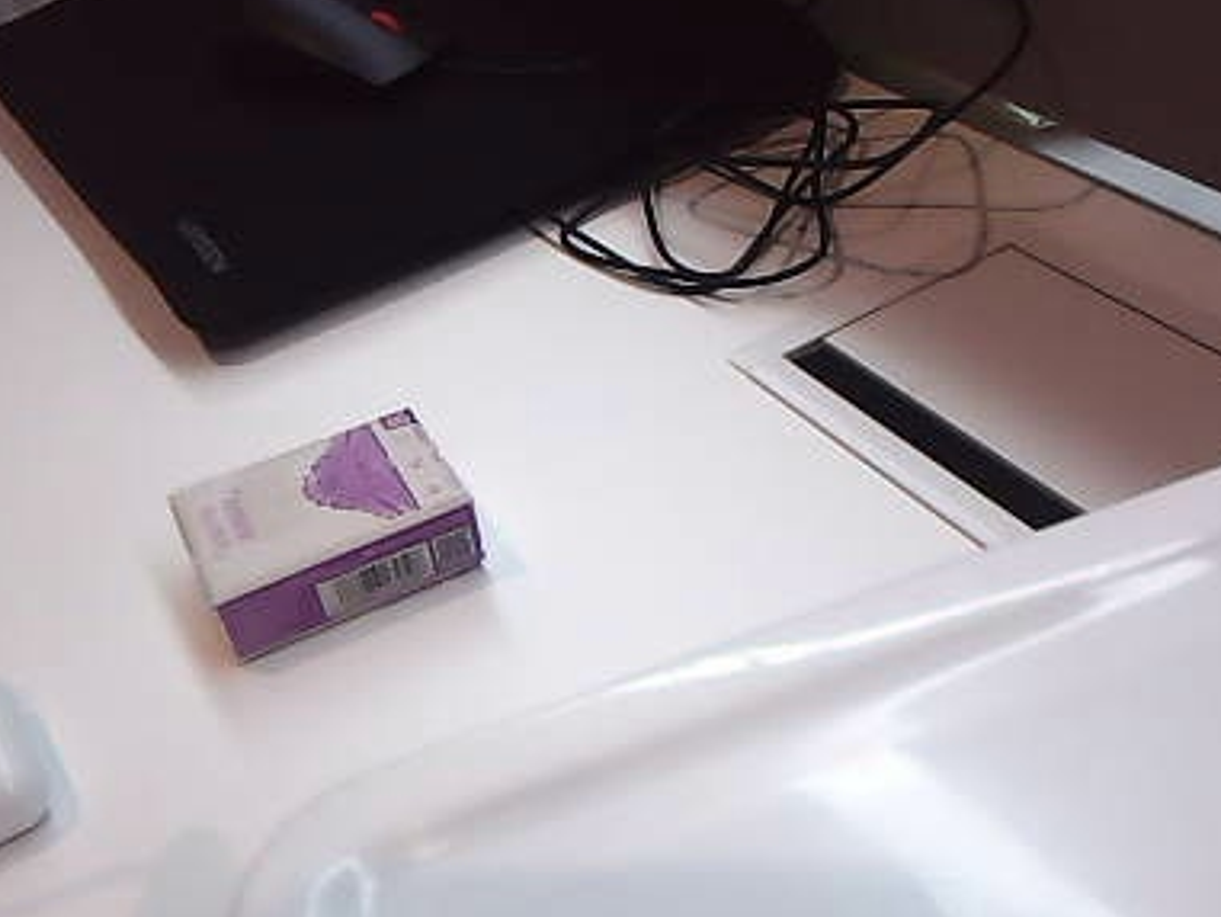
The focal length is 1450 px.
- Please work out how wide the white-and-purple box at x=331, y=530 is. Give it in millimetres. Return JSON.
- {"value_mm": 75}
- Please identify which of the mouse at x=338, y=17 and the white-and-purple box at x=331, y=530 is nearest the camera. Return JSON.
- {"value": "white-and-purple box"}
